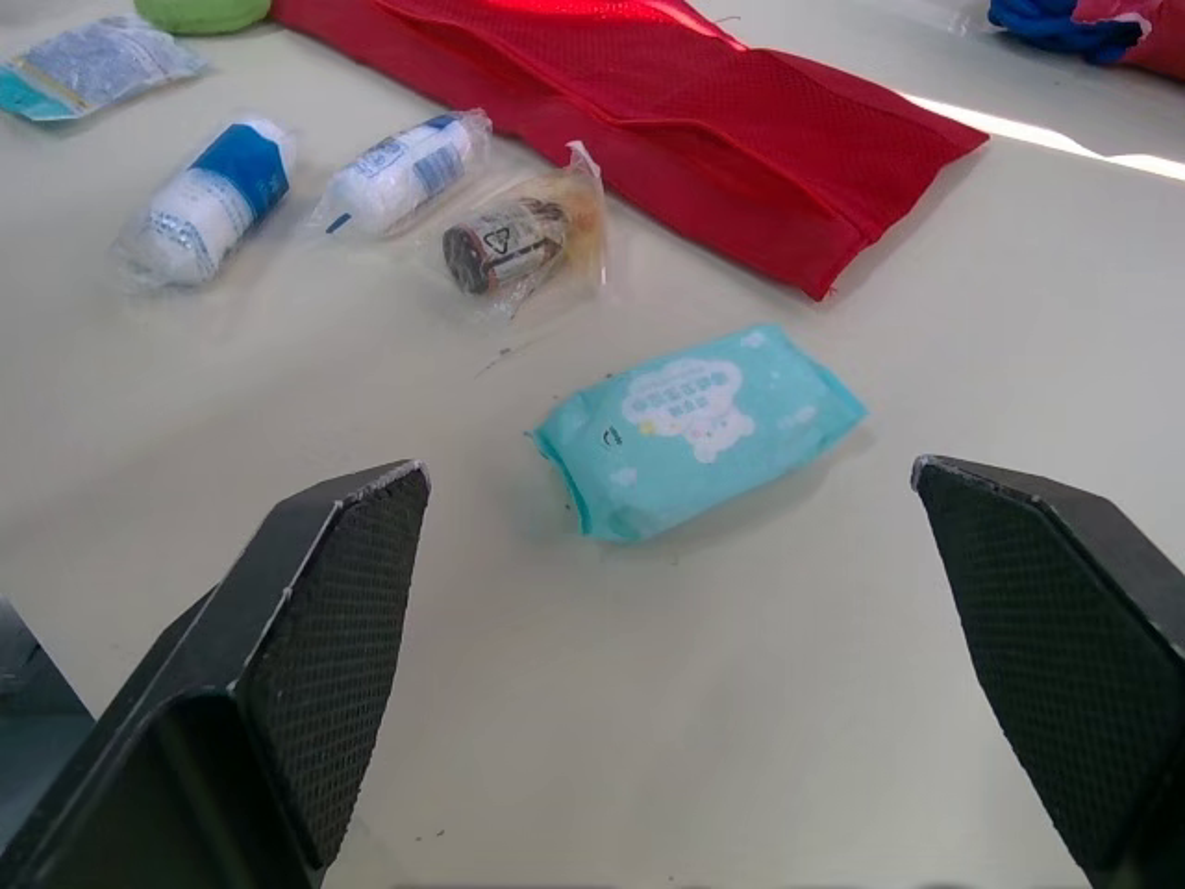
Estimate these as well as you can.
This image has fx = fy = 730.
- How wide is the wipes pack seen at 698,426, for grasping purposes, in cm? Number only.
= 4.9
